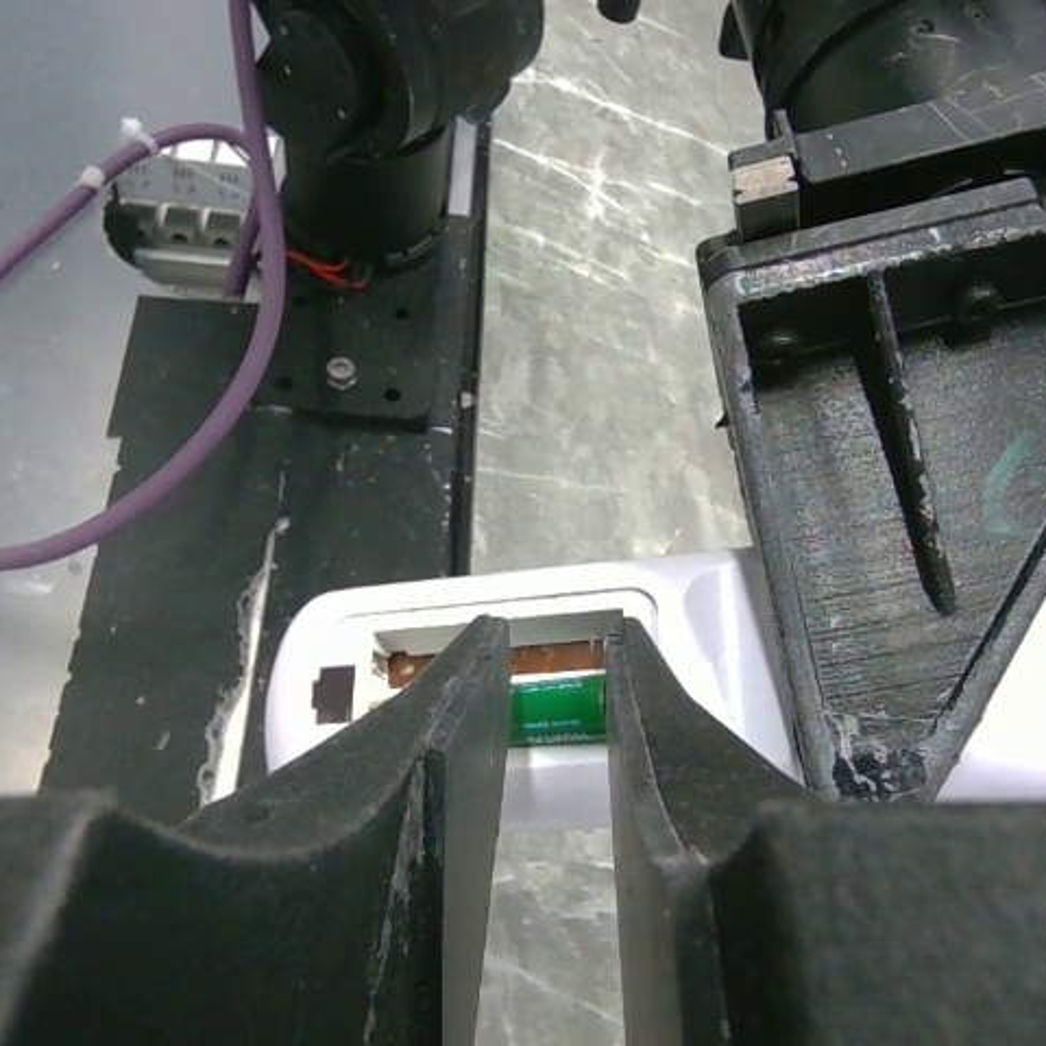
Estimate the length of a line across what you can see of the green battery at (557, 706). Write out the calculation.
Physical span ~ 1.1 cm
Edges: (557, 674), (557, 744)
Apparent span = 744 - 674 = 70 px
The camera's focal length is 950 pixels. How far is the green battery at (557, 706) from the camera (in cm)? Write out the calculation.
Distance from the camera = focal length * physical span / apparent span = 950 * 1.1 / 70 = 14.9 cm
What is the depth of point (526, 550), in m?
0.356
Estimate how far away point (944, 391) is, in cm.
14.2
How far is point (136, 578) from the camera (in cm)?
31.4
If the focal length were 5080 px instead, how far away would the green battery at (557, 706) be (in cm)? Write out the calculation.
Distance from the camera = focal length * physical span / apparent span = 5080 * 1.1 / 70 = 79.8 cm
